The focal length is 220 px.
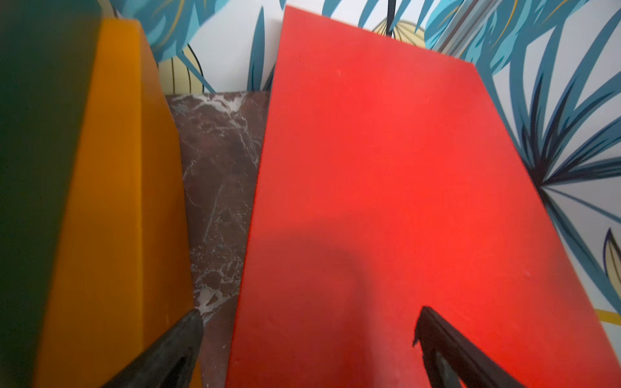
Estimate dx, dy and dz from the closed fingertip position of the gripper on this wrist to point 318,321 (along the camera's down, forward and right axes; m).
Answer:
(0.011, 0.016, 0.004)

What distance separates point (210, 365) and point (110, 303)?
13.1 cm

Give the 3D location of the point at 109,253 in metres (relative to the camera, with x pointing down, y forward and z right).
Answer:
(0.026, 0.100, -0.092)

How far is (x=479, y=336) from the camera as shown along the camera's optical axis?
0.128m

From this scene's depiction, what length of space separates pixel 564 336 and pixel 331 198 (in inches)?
6.92

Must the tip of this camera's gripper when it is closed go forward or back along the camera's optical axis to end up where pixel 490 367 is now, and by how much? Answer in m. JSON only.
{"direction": "back", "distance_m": 0.032}

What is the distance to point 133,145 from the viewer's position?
127 mm

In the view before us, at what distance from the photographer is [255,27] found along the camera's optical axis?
0.288m

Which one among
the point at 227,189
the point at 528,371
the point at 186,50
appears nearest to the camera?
the point at 528,371

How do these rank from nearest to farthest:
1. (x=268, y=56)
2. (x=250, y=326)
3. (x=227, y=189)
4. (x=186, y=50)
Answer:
(x=250, y=326)
(x=227, y=189)
(x=186, y=50)
(x=268, y=56)

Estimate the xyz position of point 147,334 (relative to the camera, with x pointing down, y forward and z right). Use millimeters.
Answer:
(59, 96, -72)

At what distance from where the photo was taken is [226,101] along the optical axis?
31.4cm

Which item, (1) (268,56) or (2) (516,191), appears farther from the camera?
(1) (268,56)

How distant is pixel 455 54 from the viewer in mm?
406

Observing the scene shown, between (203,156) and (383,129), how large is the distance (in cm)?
21.1

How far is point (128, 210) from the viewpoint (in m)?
0.111

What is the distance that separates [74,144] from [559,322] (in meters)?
0.313

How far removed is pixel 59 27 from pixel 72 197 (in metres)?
0.082

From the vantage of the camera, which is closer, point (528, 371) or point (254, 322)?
point (254, 322)

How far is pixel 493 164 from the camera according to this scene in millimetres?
205

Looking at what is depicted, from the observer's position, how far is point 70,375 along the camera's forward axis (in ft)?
0.265

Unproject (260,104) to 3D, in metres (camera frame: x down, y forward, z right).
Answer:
(-0.124, 0.327, -0.074)

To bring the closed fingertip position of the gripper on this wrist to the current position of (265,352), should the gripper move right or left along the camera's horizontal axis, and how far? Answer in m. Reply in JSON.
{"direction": "left", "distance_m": 0.020}

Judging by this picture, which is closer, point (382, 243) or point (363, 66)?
point (382, 243)

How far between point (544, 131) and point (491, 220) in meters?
0.271

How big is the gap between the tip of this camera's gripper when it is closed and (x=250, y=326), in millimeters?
30

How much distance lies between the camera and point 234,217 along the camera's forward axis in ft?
0.803
